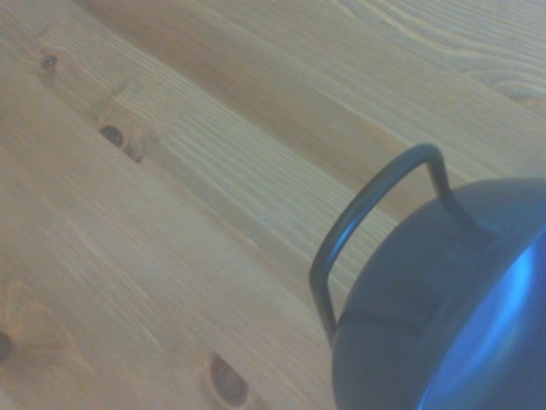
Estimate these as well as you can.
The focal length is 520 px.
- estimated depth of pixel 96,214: 29.7 cm.
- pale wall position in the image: Not in view.
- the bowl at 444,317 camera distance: 12.3 cm.
